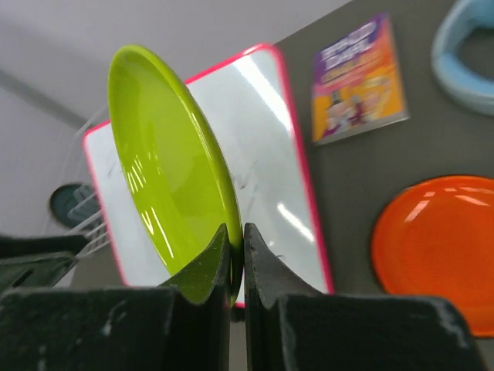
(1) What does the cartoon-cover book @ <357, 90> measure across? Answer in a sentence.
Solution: Width-wise, the cartoon-cover book @ <357, 90> comes in at 5.3 in.
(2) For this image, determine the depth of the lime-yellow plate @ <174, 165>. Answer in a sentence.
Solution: The lime-yellow plate @ <174, 165> has a depth from the camera of 7.7 in.
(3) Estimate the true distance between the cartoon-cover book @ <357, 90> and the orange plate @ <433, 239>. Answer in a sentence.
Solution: The straight-line distance between the cartoon-cover book @ <357, 90> and the orange plate @ <433, 239> is 9.4 in.
